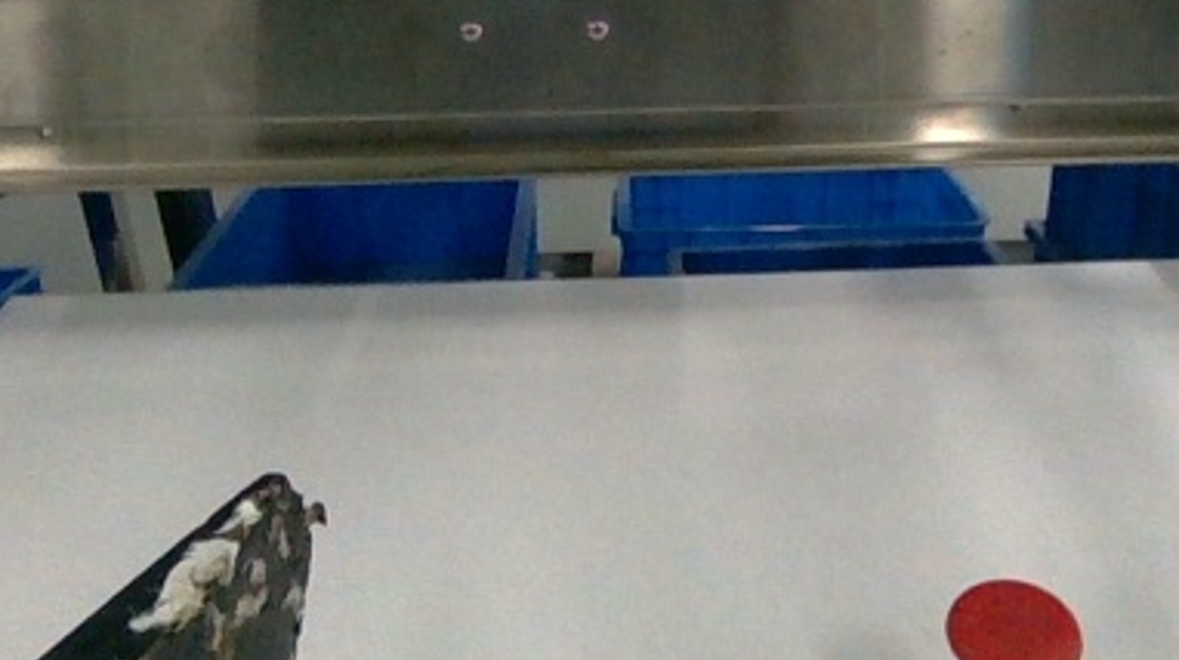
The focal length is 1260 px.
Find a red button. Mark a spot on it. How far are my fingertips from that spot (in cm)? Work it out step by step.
Where the fingertips would meet: at (832, 516), depth: about 10.0 cm
Red button: at (1016, 636), depth: about 35.2 cm
Forward = object depth - fingertip depth = 35.2 - 10.0 = 25.2 cm
Right of the fingertips: about 7.4 cm
Down from the fingertips: about 9.1 cm
Distance = sqrt(forward^2 + right^2 + down^2) = sqrt(25.2^2 + 7.4^2 + 9.1^2) = 27.8 cm
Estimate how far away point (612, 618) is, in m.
0.455
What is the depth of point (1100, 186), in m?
1.112
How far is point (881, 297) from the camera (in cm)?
64.8
